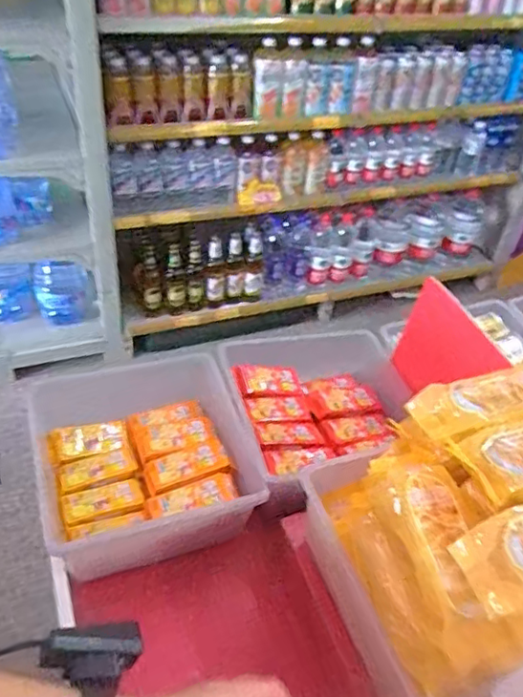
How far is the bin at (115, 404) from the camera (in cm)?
90.7
